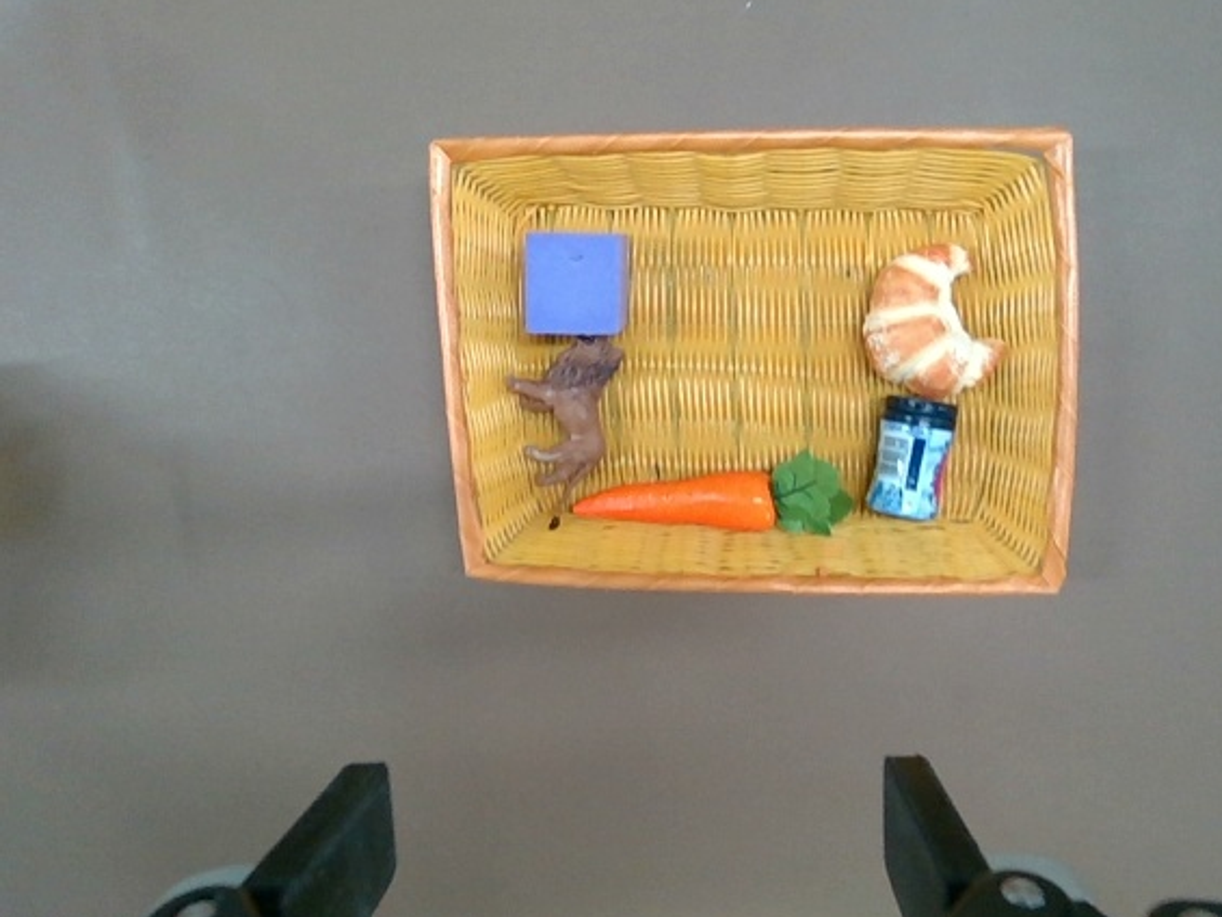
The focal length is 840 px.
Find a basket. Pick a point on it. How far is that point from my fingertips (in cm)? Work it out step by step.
Where the fingertips would meet: pixel (642, 771), depth ~ 16.4 cm
Basket: pixel (762, 234), depth ~ 56.7 cm
Forward = object depth - fingertip depth = 56.7 - 16.4 = 40.3 cm
Right of the fingertips ~ 5.5 cm
Down from the fingertips ~ -21.7 cm
Total distance = sqrt(forward**2 + right**2 + down**2) = sqrt(40.3**2 + 5.5**2 + (-21.7)**2) = 46.1 cm
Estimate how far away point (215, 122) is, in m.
0.588
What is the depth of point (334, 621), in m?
0.633
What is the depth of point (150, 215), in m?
0.601
